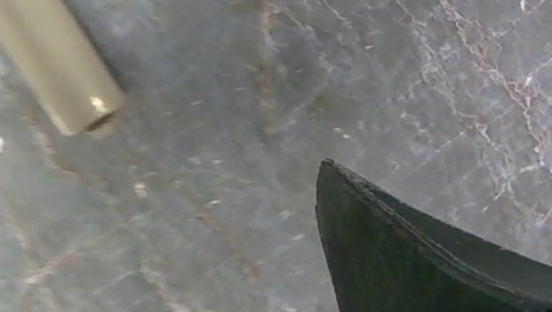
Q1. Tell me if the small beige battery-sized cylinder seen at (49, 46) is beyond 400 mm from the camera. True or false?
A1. False.

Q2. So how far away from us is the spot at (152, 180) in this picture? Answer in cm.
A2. Approx. 21.6 cm.

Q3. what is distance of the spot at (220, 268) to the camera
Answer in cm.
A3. Approx. 24.1 cm.

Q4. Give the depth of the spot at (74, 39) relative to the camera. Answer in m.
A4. Approx. 0.182 m.

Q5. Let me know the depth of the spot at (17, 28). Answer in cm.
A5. Approx. 17.6 cm.

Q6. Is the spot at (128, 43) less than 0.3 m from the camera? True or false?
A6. True.

